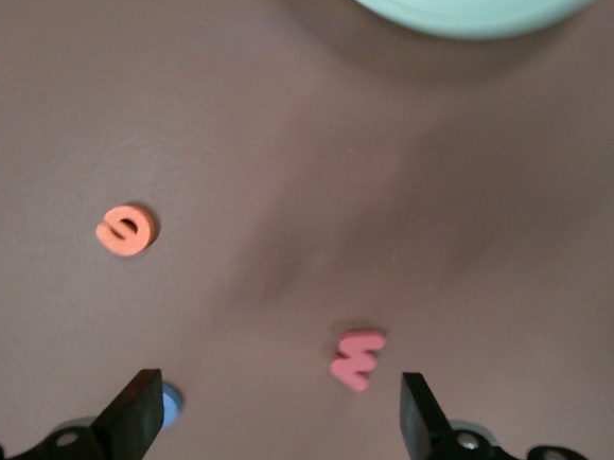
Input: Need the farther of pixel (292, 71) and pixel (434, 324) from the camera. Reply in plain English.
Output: Between pixel (292, 71) and pixel (434, 324), the object deeper in the scene is pixel (434, 324).
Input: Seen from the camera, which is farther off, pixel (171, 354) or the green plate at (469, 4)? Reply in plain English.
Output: Checking pixel (171, 354) against the green plate at (469, 4), the farther from the camera turns out to be pixel (171, 354).
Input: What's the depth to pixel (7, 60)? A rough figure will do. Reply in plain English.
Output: Pixel (7, 60) appears at a camera distance of 20 centimetres.
